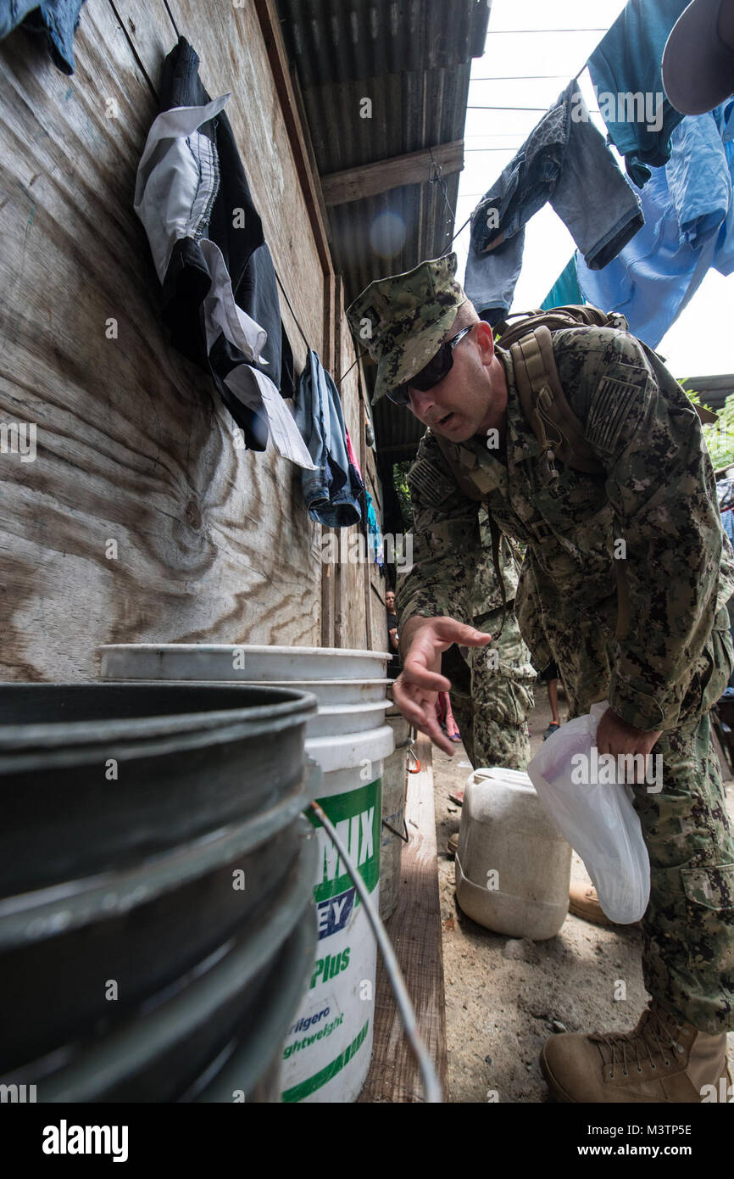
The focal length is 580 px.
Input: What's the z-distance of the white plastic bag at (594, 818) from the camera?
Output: 790 mm.
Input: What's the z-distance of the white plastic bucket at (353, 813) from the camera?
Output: 514 mm.
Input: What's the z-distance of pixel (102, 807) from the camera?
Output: 269 mm.
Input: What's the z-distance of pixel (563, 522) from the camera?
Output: 981 mm.
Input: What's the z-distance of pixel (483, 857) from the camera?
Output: 1154 mm.
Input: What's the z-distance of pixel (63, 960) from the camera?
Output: 254 mm.
